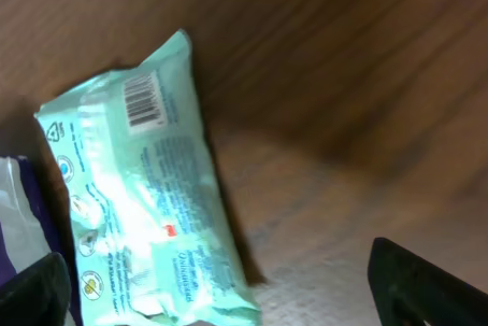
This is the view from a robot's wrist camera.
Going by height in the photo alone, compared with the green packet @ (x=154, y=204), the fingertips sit lower.
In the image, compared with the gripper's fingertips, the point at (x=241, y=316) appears lower.
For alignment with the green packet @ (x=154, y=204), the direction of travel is left.
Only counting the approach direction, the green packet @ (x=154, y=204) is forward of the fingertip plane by 0.050 m.
